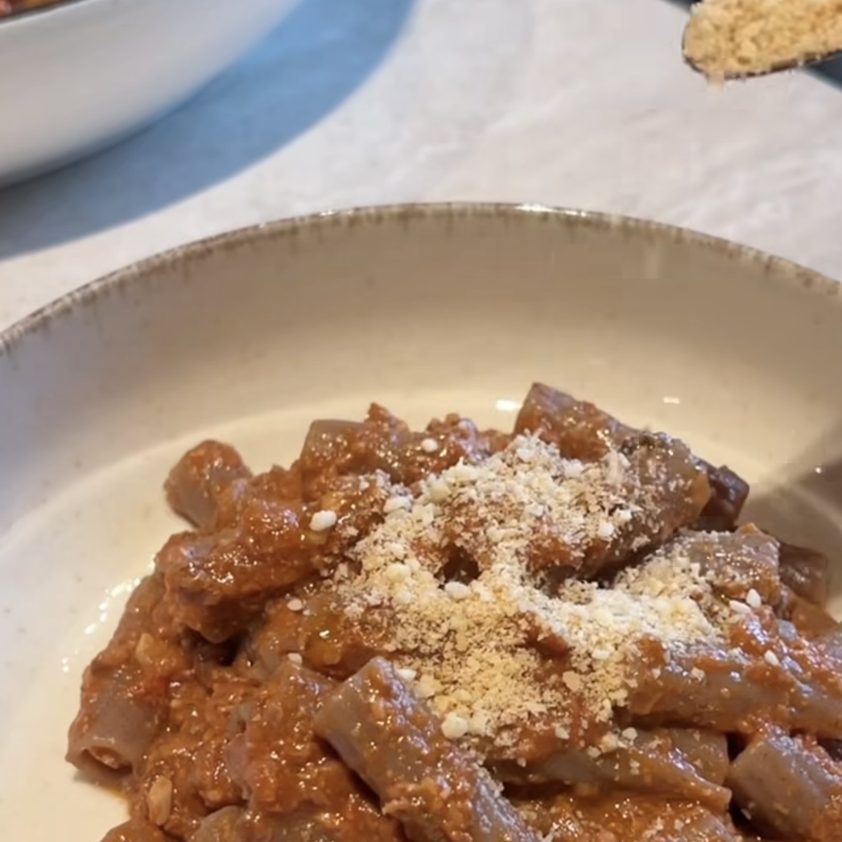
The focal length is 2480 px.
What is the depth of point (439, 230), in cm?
57.1
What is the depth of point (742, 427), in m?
0.571
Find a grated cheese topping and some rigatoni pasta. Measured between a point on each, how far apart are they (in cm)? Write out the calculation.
Grated cheese topping: at (512, 601), depth: about 47.0 cm
Rigatoni pasta: at (496, 751), depth: about 45.8 cm
Difference across the image: about 2.8 cm
Depth difference = 47.0 - 45.8 = 1.2 cm
Distance = sqrt(difference across the image^2 + depth difference^2) = sqrt(2.8^2 + 1.2^2) = 3.0 cm
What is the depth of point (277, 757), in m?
0.455
